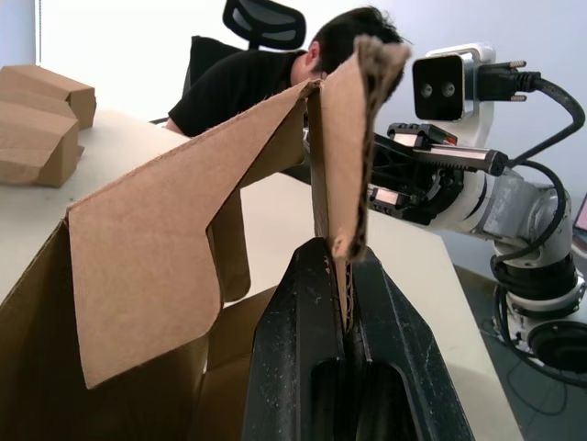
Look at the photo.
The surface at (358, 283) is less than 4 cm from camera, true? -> no
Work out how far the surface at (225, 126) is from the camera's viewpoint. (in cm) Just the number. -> 7.9
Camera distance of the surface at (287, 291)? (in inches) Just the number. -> 2.8
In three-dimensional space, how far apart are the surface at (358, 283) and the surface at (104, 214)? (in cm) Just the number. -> 6.4
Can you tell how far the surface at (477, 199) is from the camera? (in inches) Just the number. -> 9.8
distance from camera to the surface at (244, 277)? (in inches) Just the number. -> 6.8
